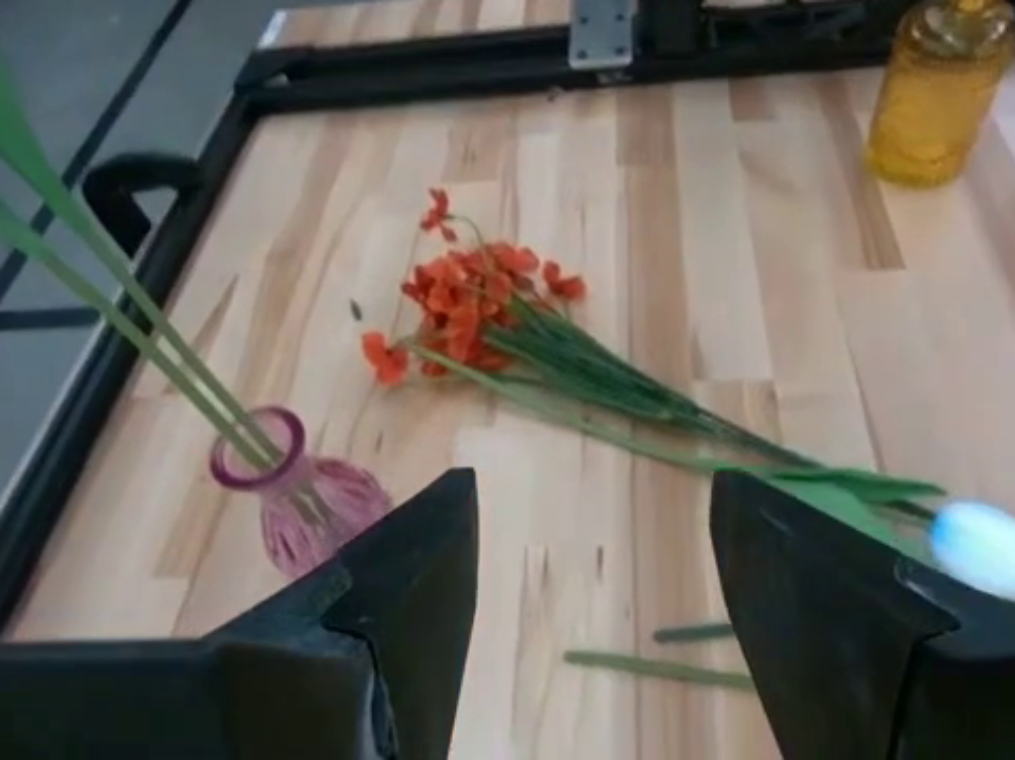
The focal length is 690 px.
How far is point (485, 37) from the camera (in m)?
0.598
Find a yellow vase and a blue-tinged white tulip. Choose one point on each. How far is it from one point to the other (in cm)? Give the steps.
Yellow vase: at (952, 58), depth ~ 38.8 cm
Blue-tinged white tulip: at (994, 550), depth ~ 28.3 cm
Gap across the image ~ 25.9 cm
Depth gap = 38.8 - 28.3 = 10.5 cm
Straight-line distance = sqrt(gap across the image**2 + depth gap**2) = sqrt(25.9**2 + 10.5**2) = 27.9 cm
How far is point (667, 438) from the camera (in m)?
0.368
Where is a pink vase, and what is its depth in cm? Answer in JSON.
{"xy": [323, 497], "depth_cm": 29.0}
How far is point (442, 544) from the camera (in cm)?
8.0
